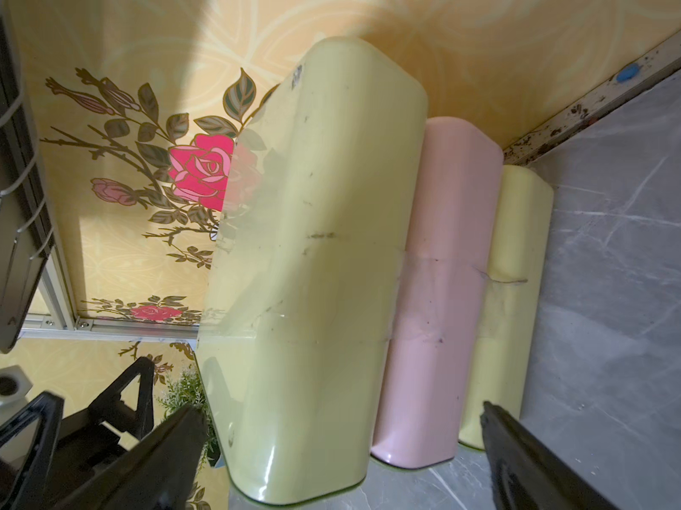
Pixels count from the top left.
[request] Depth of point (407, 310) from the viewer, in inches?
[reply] 6.4 in.
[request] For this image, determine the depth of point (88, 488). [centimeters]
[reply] 6.2 cm.
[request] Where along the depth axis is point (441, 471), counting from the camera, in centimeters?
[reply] 28.5 cm.
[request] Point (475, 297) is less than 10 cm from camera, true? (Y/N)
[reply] N.
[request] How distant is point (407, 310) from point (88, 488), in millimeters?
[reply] 140 mm.
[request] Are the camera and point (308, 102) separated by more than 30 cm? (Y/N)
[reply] N.
